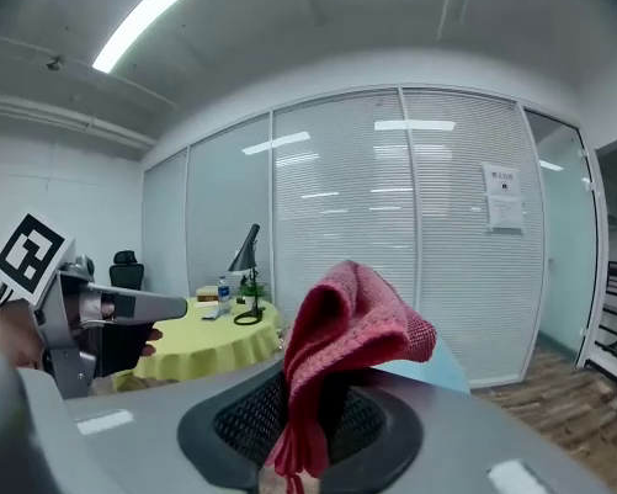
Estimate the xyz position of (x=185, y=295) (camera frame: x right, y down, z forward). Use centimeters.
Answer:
(-151.7, 57.2, 198.4)

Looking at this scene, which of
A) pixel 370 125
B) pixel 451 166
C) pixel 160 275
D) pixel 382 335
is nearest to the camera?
pixel 382 335

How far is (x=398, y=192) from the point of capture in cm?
128.7

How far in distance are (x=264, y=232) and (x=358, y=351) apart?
1.63 meters

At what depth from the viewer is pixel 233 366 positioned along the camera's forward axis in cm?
66.4

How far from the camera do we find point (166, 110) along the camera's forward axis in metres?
2.26

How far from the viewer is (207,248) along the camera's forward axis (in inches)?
72.72

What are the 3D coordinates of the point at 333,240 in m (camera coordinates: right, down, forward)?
(0.192, -0.049, 1.447)

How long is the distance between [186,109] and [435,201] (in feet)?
10.63

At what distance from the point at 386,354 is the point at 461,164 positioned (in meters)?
1.67

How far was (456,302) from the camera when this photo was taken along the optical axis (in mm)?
1129

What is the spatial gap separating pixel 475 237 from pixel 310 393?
62.73 inches

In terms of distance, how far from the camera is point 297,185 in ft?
5.07

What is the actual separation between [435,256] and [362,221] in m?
0.59

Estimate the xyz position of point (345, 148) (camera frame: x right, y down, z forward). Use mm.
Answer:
(299, -800, 1415)

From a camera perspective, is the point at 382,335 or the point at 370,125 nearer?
the point at 382,335

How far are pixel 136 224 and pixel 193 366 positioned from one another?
3.03 meters

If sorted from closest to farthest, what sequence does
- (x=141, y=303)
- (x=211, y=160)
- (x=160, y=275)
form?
(x=141, y=303)
(x=211, y=160)
(x=160, y=275)

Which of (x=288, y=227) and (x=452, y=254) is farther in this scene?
(x=288, y=227)

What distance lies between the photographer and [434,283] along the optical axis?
46.86 inches

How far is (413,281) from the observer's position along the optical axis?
124.8 centimetres

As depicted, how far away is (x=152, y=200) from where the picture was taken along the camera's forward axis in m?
2.26

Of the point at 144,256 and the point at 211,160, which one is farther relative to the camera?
the point at 144,256
